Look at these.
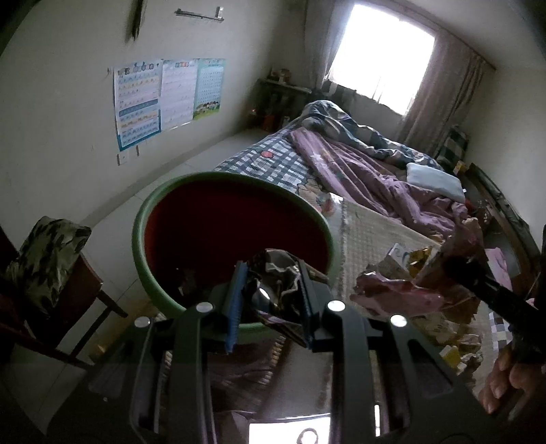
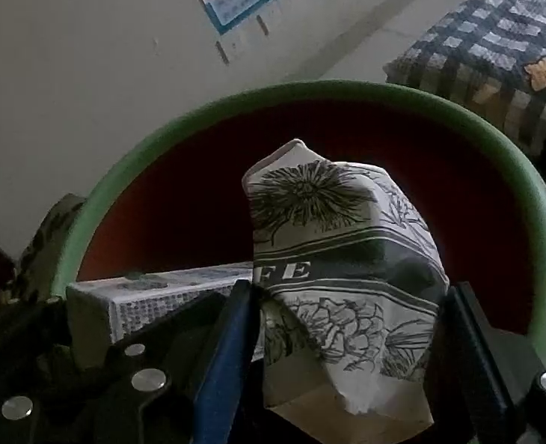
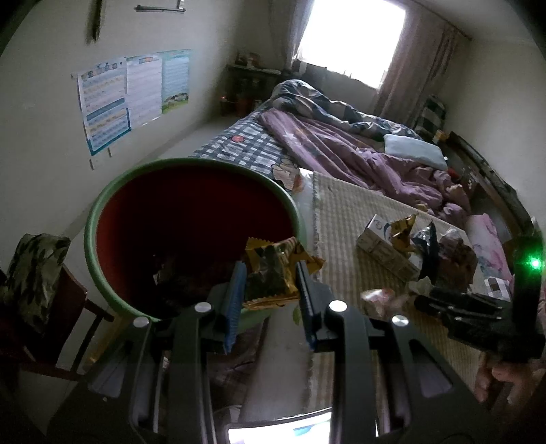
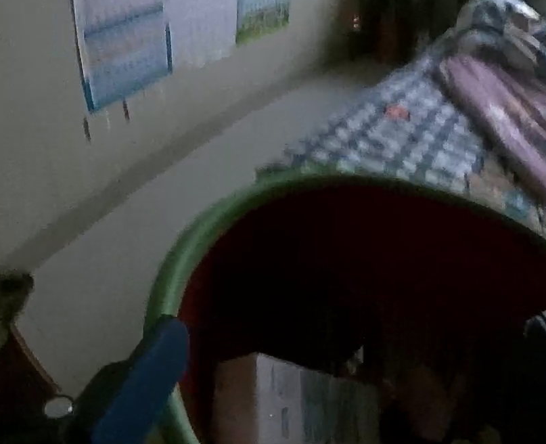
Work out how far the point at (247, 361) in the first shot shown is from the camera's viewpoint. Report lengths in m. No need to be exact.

Approx. 0.19 meters.

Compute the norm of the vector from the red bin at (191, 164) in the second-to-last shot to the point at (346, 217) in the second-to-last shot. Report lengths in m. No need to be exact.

Approx. 0.26 meters.

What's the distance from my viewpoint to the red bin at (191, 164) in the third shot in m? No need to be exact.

Approx. 0.28 meters.

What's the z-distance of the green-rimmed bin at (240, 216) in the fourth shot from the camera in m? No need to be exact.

Approx. 0.23 meters.

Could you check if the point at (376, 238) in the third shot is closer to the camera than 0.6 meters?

Yes.

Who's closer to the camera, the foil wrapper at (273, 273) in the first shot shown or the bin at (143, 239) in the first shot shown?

The foil wrapper.

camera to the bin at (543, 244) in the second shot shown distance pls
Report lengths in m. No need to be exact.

Approx. 0.14 meters.

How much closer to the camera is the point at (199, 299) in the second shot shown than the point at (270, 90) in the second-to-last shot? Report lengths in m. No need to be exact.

2.29 meters.

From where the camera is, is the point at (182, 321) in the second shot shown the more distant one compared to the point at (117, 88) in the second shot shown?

No.

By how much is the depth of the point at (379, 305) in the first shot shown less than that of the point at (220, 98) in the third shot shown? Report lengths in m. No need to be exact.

2.25 meters.

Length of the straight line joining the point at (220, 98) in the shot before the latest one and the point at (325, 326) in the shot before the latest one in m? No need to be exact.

Approx. 2.88 meters.

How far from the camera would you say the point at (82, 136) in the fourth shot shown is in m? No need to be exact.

Approx. 1.31 meters.

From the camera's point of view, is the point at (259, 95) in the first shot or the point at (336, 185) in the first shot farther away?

The point at (259, 95) in the first shot.

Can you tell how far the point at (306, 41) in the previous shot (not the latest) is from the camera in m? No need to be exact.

Approx. 2.01 meters.

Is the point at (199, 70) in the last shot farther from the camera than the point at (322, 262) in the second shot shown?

Yes.

